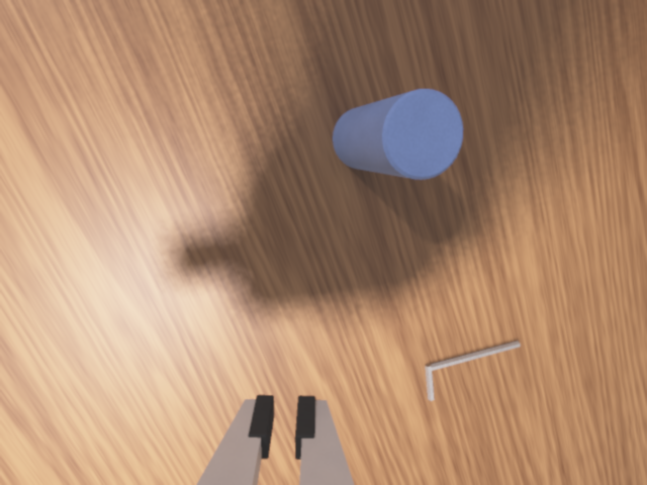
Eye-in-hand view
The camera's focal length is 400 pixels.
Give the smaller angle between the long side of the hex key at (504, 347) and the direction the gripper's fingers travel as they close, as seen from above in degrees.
~10°

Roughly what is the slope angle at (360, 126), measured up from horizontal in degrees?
~90°

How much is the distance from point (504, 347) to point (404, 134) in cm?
~17 centimetres

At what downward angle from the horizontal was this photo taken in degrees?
~72°

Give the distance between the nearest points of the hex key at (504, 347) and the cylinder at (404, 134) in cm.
~12 centimetres

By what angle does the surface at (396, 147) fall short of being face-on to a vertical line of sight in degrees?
~0°

